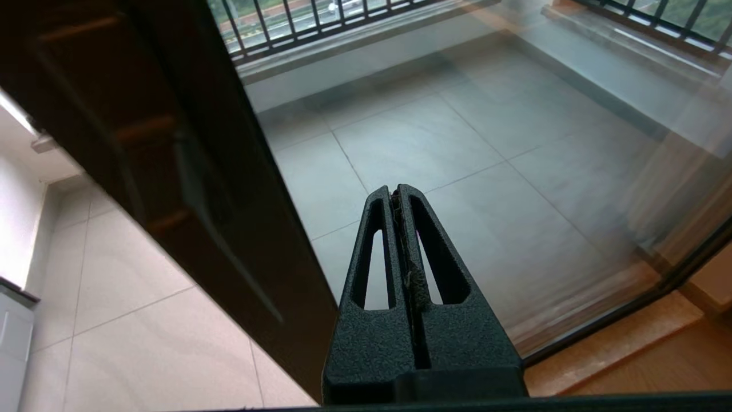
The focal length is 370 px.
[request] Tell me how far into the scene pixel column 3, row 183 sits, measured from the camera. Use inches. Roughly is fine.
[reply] 56 inches or so.
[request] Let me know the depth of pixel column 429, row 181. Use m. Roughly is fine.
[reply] Its depth is about 1.52 metres.
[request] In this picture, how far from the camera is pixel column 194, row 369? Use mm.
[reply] Around 1173 millimetres.
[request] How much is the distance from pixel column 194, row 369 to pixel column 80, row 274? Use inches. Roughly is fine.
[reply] Around 26 inches.
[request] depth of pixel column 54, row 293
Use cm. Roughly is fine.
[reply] It's 137 centimetres away.
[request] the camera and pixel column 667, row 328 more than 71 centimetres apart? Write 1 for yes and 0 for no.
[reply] 1
